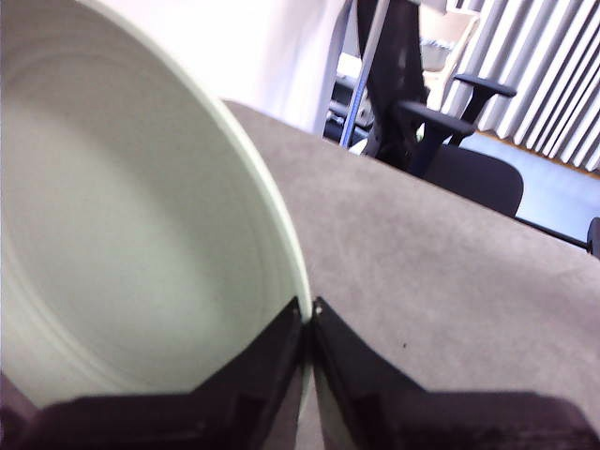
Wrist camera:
### I want to know how far the spot at pixel (315, 107) is from the camera. Tell me briefly.
Depth: 55 inches.

### I want to know how far the spot at pixel (456, 316) is from the camera. Tell me briefly.
Depth: 21 inches.

### I want to know how far the spot at pixel (479, 382) is from the camera. Tell me briefly.
Depth: 18 inches.

### I want to know how far the spot at pixel (364, 69) is from the camera. Tell me briefly.
Depth: 43 inches.

### I want to know how far the spot at pixel (272, 272) is from the camera. Tell me briefly.
Depth: 5 inches.

### I want to know how far the spot at pixel (386, 188) is from the camera. Tell me briefly.
Depth: 28 inches.

